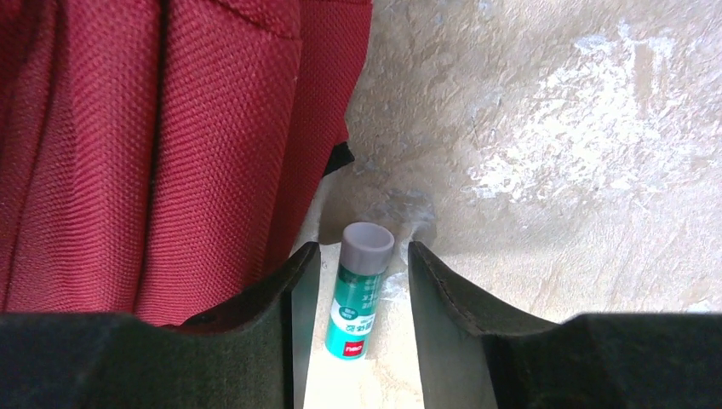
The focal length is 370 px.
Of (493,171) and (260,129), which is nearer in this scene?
(260,129)

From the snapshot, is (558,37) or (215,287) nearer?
(215,287)

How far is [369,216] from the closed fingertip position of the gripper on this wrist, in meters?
0.013

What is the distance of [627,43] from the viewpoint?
0.356 ft

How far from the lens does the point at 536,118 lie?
122 millimetres

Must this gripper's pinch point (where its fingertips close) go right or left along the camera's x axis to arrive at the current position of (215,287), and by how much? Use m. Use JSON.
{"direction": "left", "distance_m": 0.034}

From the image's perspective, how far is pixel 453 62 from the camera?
0.118 meters

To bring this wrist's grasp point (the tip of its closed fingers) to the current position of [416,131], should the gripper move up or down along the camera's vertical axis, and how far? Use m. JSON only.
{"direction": "up", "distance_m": 0.043}

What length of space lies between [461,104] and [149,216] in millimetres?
97

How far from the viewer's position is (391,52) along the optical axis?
0.390ft

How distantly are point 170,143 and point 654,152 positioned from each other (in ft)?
0.464

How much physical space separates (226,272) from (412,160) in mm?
77

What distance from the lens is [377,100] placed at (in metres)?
0.127

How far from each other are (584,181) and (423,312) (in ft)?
0.243

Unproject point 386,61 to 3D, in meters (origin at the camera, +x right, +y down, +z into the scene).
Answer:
(0.006, -0.049, 0.120)

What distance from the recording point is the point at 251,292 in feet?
0.304

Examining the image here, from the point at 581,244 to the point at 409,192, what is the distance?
6.9 centimetres

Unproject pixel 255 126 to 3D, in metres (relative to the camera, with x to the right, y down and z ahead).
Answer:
(-0.019, -0.014, 0.062)

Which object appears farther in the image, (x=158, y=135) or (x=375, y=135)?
(x=375, y=135)

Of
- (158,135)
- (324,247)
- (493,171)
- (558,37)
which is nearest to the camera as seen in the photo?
(158,135)

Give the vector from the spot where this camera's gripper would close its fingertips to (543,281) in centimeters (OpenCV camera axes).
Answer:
(7.3, 1.4, 0.0)

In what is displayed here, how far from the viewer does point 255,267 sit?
9.3cm

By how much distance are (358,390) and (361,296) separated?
0.274ft

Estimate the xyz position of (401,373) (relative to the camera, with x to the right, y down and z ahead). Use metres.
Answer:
(0.017, 0.082, 0.186)

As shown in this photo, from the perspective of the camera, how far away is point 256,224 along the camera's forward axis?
0.265 ft

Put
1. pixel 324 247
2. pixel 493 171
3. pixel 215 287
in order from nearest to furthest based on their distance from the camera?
1. pixel 215 287
2. pixel 493 171
3. pixel 324 247

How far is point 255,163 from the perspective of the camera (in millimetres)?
68
